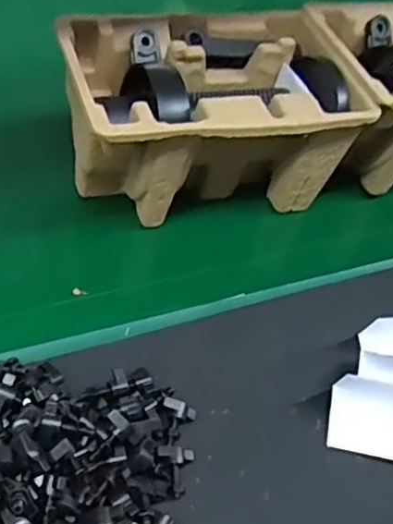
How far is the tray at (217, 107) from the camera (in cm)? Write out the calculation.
Edges: (71, 123), (379, 115)
Actual size ~ 24.9 cm
Apparent size = sqrt((379 - 71)**2 + (123 - 115)**2) = 308 px
Focal length ~ 630 px
Depth = focal length * actual size / apparent size = 630 * 24.9 / 308 = 50.9 cm
